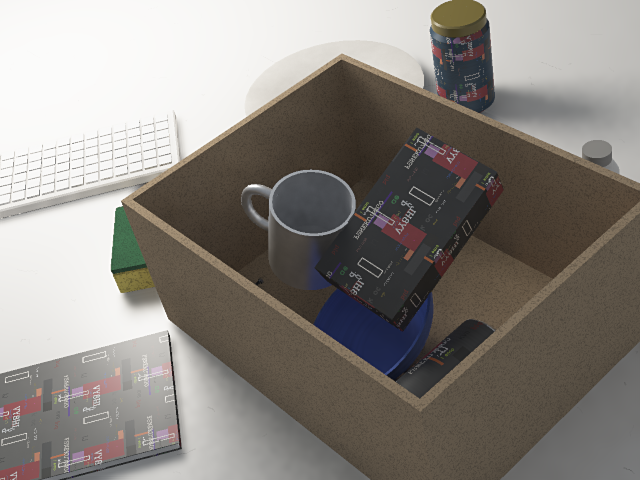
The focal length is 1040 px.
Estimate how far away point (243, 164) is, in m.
1.087
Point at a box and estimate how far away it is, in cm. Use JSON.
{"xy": [410, 228], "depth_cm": 94.0}
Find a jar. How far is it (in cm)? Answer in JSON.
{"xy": [463, 54], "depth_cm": 122.3}
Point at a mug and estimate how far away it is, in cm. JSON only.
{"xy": [306, 213], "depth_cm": 104.7}
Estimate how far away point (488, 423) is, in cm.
84.0
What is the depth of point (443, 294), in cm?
107.0
